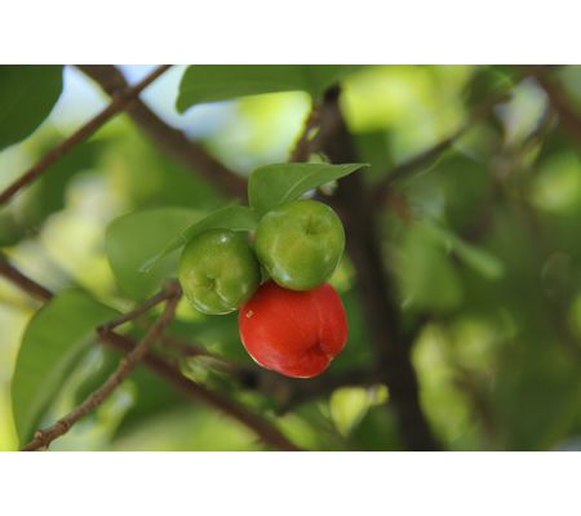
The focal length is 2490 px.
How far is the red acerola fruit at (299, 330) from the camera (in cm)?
48.9
